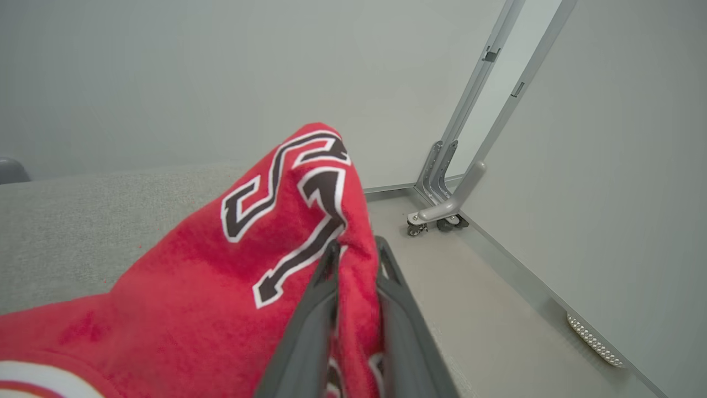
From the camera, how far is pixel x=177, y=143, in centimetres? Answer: It's 52.0 centimetres away.
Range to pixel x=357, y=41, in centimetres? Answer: I'd say 52.2 centimetres.
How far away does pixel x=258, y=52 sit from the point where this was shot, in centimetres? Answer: 47.1 centimetres, roughly.
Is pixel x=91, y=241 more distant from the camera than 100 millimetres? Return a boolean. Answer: true
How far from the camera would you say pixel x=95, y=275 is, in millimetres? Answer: Around 169 millimetres.
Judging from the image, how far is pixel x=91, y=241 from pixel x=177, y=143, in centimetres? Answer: Around 40.2 centimetres, point to point.
